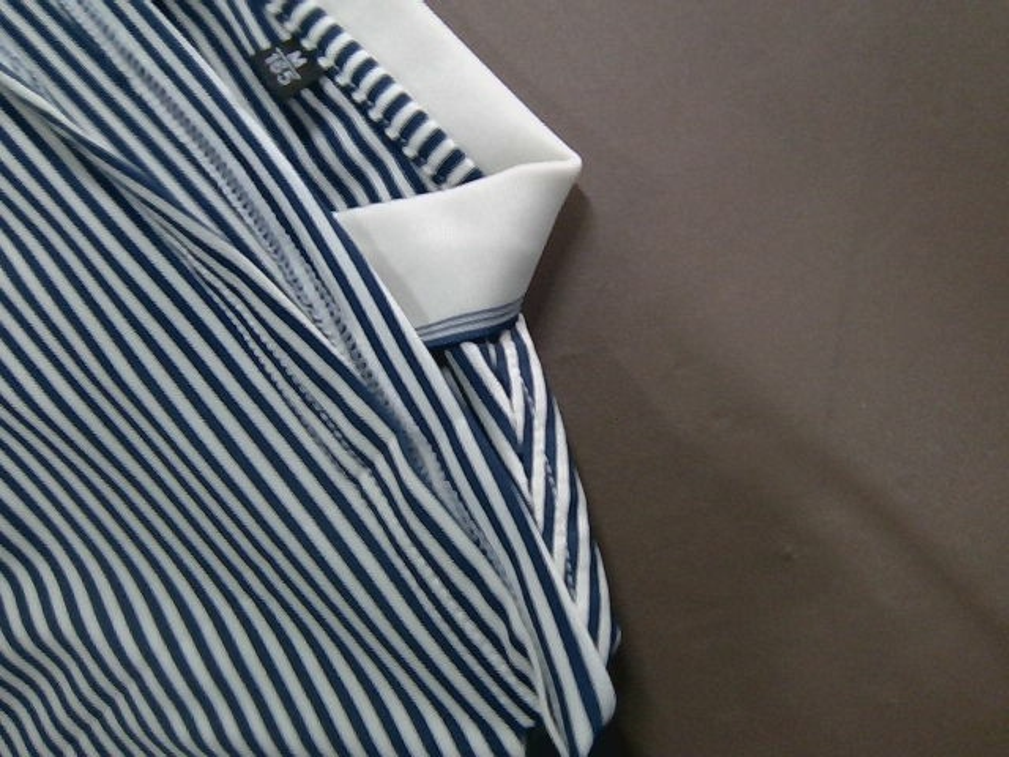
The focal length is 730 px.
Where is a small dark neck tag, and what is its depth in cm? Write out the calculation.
Pixel: (286, 67)
Endpoints: (262, 81), (310, 52)
Apparent size = √((310 - 262)² + (81 - 52)²) = 56 px
Physical size ≈ 1.6 cm
Distance from the camera = focal length · physical size / apparent size = 730 · 1.6 / 56 = 20.9 cm
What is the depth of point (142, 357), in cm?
19.4
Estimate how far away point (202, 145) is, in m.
0.194
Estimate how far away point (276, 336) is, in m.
0.188
